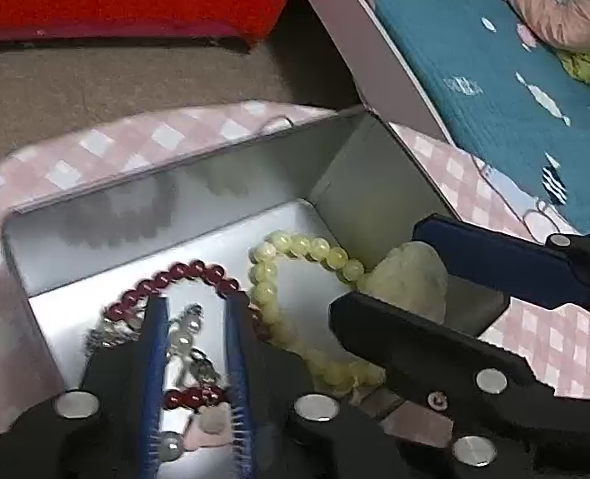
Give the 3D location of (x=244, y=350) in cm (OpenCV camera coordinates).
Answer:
(-0.9, 2.2, 9.9)

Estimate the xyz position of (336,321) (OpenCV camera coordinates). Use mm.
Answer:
(11, 22, 139)

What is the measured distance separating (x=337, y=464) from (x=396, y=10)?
1.067 metres

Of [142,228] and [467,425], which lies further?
[142,228]

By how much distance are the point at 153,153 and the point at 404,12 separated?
93.1 cm

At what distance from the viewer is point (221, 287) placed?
0.206m

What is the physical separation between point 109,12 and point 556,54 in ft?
3.900

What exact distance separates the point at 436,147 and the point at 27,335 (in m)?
0.251

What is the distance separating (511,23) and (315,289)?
50.69 inches

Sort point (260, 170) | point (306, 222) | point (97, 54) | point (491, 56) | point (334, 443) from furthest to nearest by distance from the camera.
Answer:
point (97, 54)
point (491, 56)
point (306, 222)
point (260, 170)
point (334, 443)

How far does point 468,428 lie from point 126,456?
68 millimetres

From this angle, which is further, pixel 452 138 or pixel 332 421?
pixel 452 138

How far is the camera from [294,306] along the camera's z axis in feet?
0.699

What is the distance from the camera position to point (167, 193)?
160mm

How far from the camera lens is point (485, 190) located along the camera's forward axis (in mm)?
313

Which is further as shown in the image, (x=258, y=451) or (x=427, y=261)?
(x=427, y=261)

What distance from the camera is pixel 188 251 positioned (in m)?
0.209

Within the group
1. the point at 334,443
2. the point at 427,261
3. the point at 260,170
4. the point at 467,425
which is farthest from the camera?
the point at 260,170

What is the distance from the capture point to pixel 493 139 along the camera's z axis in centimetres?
87.6

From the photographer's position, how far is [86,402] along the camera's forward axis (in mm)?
78

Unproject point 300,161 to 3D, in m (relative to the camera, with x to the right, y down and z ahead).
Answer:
(0.002, -0.030, 0.200)

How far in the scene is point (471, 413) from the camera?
0.100 m

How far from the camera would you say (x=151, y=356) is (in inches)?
3.74
